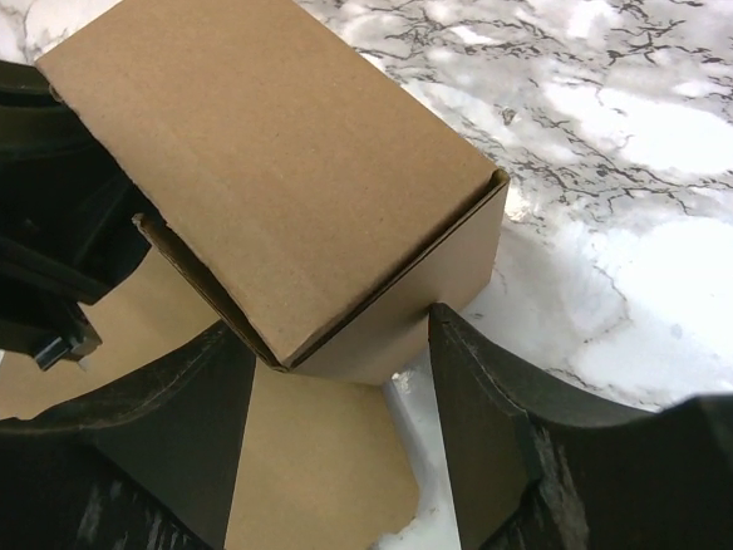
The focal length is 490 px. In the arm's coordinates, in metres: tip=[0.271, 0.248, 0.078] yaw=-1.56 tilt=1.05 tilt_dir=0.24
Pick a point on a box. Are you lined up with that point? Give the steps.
Box: pixel (325, 207)
Spot straight below the gripper: (403, 315)
Error right in the image ≈ 0.017 m, ignoring height (the point only appears left of the landing spot because of the viewpoint)
Error up in the image ≈ 0.022 m
Image right, in the arm's axes = (cos(yaw), sin(yaw)) = (cos(-1.56), sin(-1.56)) = (0.011, -1.000)
Image up, in the arm's axes = (-sin(yaw), cos(yaw)) = (1.000, 0.011)
Move = error right · image right + error up · image up = 0.017 · (0.011, -1.000) + 0.022 · (1.000, 0.011) = (0.022, -0.017) m
Goal = tip + move = (0.271, 0.248) + (0.022, -0.017) = (0.293, 0.231) m
Length of the move = √(0.022² + (-0.017)²) = 0.028 m
Lined up (within 0.02 m)? 0.028 ≥ 0.02, so no
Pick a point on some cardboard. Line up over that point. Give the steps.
Cardboard: pixel (325, 480)
Spot straight below the gripper: (403, 315)
Error right in the image ≈ -0.038 m
Error up in the image ≈ -0.072 m
Image right, in the arm's axes = (cos(yaw), sin(yaw)) = (cos(-1.56), sin(-1.56)) = (0.011, -1.000)
Image up, in the arm's axes = (-sin(yaw), cos(yaw)) = (1.000, 0.011)
Move = error right · image right + error up · image up = -0.038 · (0.011, -1.000) + (-0.072) · (1.000, 0.011) = (-0.072, 0.037) m
Goal = tip + move = (0.271, 0.248) + (-0.072, 0.037) = (0.199, 0.285) m
Length of the move = √((-0.072)² + 0.037²) = 0.081 m
Already lined up (within 0.02 m)? 0.081 ≥ 0.02, so no
